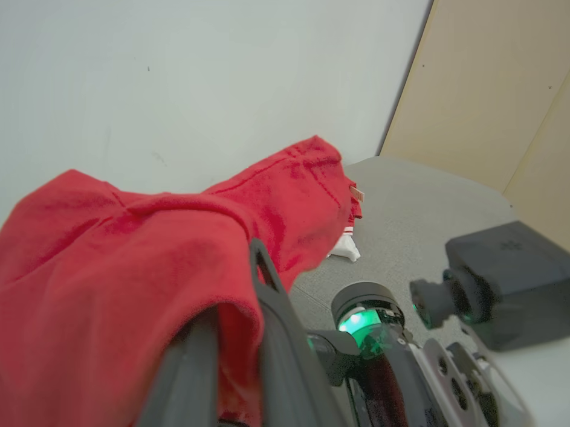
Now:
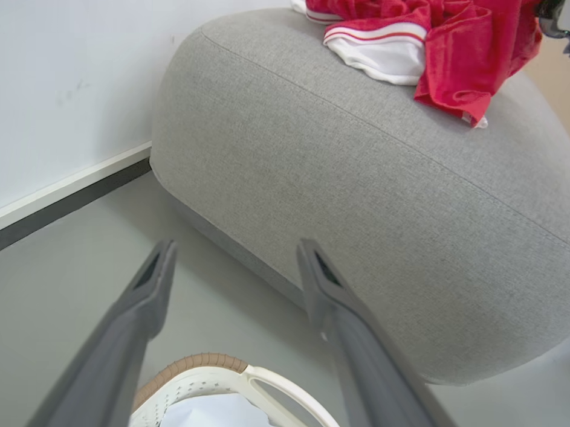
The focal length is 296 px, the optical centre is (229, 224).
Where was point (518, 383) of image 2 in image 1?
out of view
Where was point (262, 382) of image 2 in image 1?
out of view
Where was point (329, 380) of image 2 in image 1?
out of view
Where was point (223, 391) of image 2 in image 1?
out of view
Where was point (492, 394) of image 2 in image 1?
out of view
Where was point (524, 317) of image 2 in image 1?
out of view
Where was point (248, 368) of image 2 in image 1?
out of view
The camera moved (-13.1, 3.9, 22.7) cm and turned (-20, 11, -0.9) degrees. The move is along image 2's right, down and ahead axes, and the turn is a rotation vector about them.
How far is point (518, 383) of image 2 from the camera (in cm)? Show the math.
In image 1: out of view, so can't triangulate
Estimated depth ~ 49.1 cm
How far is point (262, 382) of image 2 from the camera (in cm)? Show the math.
In image 1: out of view, so can't triangulate
Estimated depth ~ 27.0 cm
